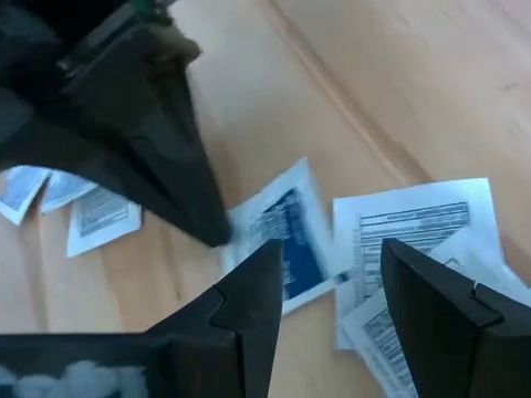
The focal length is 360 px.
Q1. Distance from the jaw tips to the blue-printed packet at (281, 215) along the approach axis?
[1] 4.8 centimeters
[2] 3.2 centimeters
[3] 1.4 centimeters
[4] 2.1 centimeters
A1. [2] 3.2 centimeters

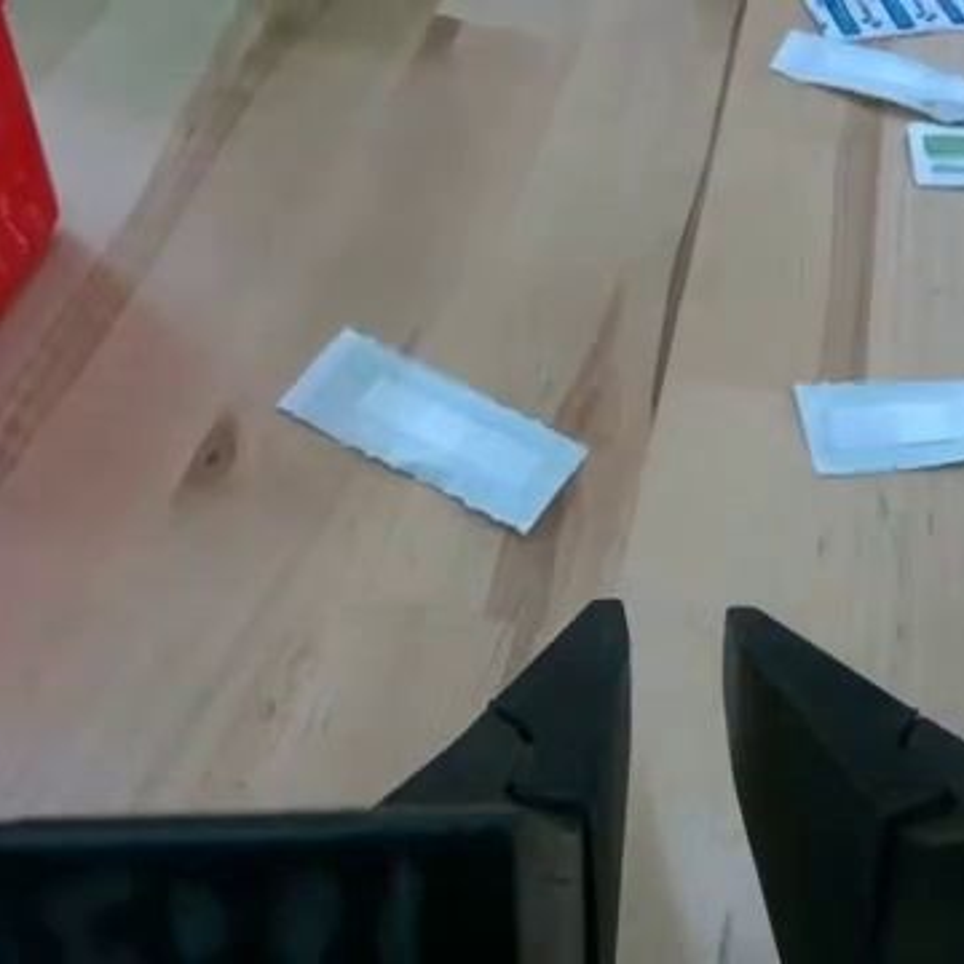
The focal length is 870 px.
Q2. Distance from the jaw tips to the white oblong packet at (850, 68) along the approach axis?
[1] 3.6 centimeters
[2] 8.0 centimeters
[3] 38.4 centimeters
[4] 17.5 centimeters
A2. [4] 17.5 centimeters

